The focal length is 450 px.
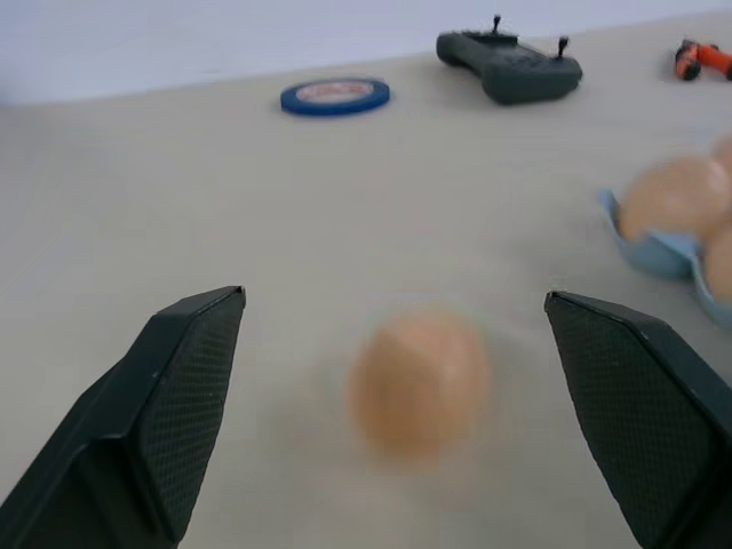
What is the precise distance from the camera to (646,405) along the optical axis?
67 mm

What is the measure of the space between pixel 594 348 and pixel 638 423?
1.7 centimetres

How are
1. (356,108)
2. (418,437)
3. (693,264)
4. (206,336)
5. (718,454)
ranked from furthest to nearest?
(356,108), (693,264), (418,437), (206,336), (718,454)

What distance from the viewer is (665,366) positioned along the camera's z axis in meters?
0.065

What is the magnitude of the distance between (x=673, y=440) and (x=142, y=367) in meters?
0.076

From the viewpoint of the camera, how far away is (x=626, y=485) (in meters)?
0.072

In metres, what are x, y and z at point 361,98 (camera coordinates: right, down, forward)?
(-0.003, -0.179, 0.453)

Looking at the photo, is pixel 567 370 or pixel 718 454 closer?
pixel 718 454

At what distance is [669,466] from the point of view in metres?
0.063

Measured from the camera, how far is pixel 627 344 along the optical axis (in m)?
0.072

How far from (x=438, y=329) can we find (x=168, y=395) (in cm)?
9.2

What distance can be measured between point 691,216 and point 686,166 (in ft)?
0.080

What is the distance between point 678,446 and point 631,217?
164 mm

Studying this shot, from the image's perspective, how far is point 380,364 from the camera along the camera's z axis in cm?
13.9

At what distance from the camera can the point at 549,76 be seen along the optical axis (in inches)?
16.37

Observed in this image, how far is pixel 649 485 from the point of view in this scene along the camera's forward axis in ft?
0.219

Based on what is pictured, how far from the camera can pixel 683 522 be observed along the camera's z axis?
0.061 metres

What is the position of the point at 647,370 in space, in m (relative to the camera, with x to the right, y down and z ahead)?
(0.043, 0.014, 0.067)

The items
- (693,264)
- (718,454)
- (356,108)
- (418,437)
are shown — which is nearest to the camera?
(718,454)

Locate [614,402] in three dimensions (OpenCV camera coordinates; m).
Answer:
(0.042, 0.021, 0.075)

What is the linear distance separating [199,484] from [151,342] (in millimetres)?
26

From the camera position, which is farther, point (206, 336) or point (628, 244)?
point (628, 244)

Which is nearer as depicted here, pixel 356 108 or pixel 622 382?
pixel 622 382
